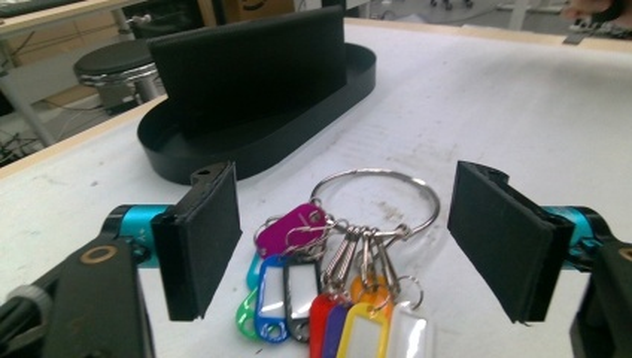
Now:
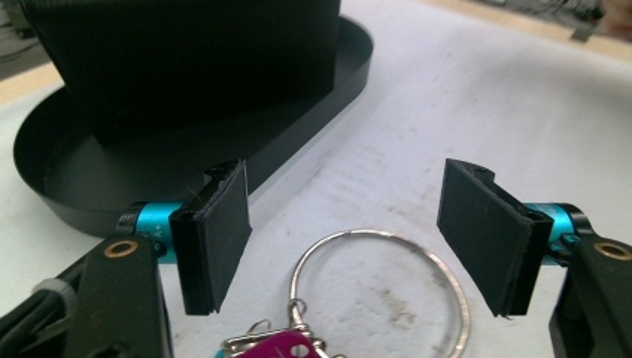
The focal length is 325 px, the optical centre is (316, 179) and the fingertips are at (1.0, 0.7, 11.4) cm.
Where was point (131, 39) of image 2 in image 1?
[207, 63]
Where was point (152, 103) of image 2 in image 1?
[219, 107]
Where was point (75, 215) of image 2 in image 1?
[169, 172]
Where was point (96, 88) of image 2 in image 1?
[185, 96]
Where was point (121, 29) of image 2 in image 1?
[201, 56]
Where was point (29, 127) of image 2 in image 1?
[143, 125]
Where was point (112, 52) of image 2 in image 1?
[195, 72]
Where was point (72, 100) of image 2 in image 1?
[170, 106]
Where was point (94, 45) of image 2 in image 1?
[185, 67]
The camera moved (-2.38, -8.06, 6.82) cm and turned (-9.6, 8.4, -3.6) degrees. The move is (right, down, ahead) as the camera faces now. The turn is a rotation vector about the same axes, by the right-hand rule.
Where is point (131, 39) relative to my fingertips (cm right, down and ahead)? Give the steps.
Match in image 1: (207, 63)
Lens distortion: small
Without the rotation = (207, 63) rotated by (9.6, -8.4, 3.6) degrees = (149, -23)
Parallax in y = -23 - 39 = -62 px
Pixels from centre = -23 - 179 = -202 px
Depth = (focal length * move down - pixels from centre * move ahead) / parallax = (325 * (-8.06) - (-202) * 6.82) / (-62) = (-2619.5 - (-1377.64)) / (-62) = -1241.86 / (-62) = 20.0 cm
Right of the camera = (x - centre x) * depth / focal length = (131 - 316) * 20.0 / 325 = -11.4 cm
Down from the camera = (y - centre y) * depth / focal length = (39 - 179) * 20.0 / 325 = -8.6 cm
From the fingertips = (right, down, depth) - fingertips = (-11.4, -8.6, 20.0) - (1.0, 0.7, 11.4) = (-12.4, -9.3, 8.6) cm
Would the fingertips close on that exact spot? no
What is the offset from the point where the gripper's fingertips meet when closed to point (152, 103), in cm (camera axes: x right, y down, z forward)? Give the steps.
Match in image 1: (219, 107)
Lens distortion: small
Without the rotation = (219, 107) rotated by (9.6, -8.4, 3.6) degrees = (164, 32)
Parallax in y = 32 - 103 = -71 px
Pixels from centre = 32 - 179 = -147 px
Depth = (focal length * move down - pixels from centre * move ahead) / parallax = (325 * (-8.06) - (-147) * 6.82) / (-71) = (-2619.5 - (-1002.54)) / (-71) = -1616.96 / (-71) = 22.8 cm
Right of the camera = (x - centre x) * depth / focal length = (152 - 316) * 22.8 / 325 = -11.5 cm
Down from the camera = (y - centre y) * depth / focal length = (103 - 179) * 22.8 / 325 = -5.3 cm
From the fingertips = (right, down, depth) - fingertips = (-11.5, -5.3, 22.8) - (1.0, 0.7, 11.4) = (-12.5, -6.0, 11.4) cm
Would the fingertips close on that exact spot? no
